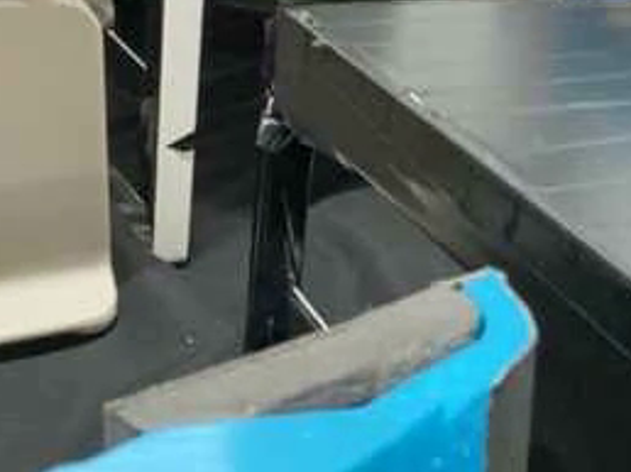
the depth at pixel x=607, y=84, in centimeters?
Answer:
25.3
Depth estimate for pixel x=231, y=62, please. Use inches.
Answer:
26.3
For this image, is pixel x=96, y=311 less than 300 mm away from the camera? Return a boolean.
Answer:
False
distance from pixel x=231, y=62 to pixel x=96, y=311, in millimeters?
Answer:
292
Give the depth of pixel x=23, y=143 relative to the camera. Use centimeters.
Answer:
38.1
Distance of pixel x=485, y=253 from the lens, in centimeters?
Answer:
20.9
